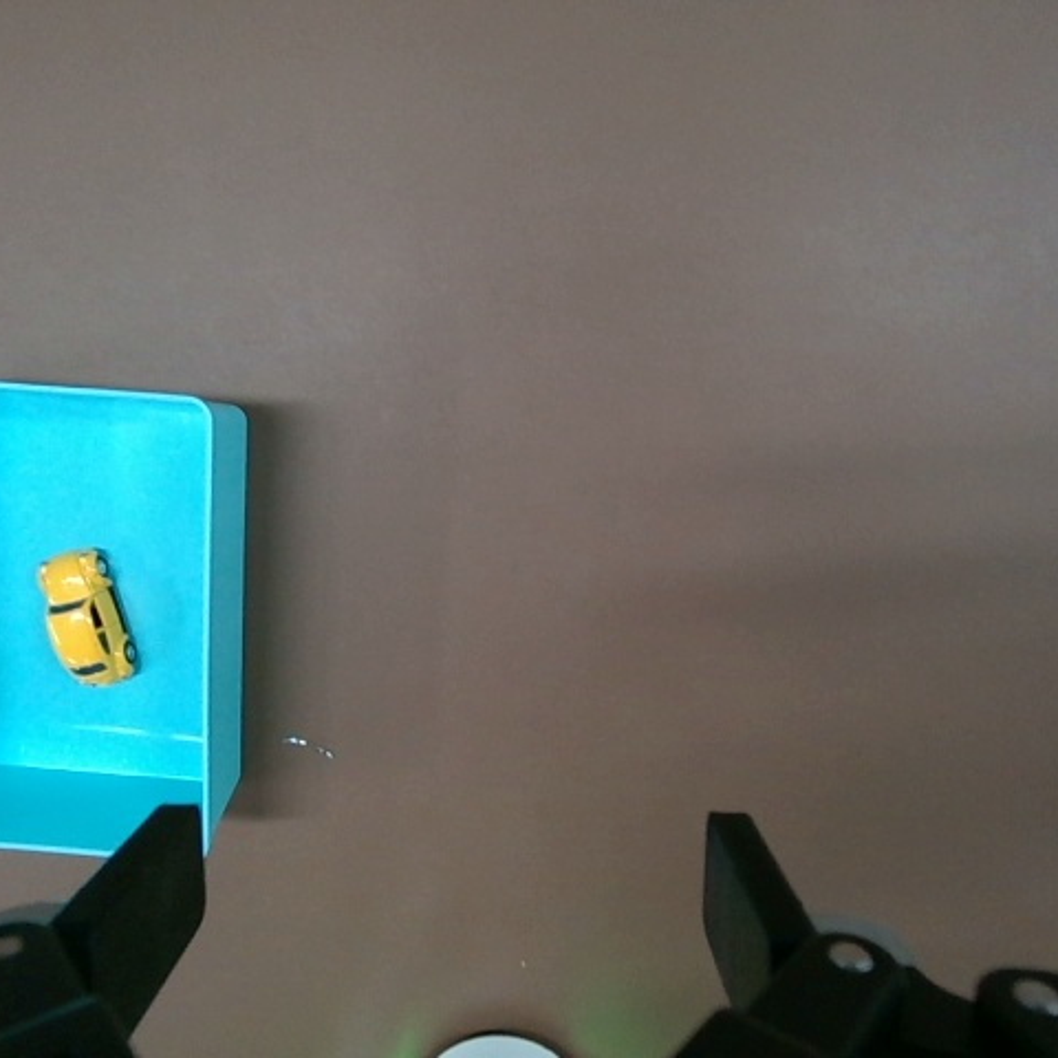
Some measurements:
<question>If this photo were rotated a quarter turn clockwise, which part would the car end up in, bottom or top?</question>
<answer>top</answer>
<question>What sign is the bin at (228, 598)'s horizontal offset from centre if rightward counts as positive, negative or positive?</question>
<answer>negative</answer>
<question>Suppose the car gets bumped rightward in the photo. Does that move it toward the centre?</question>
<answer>yes</answer>
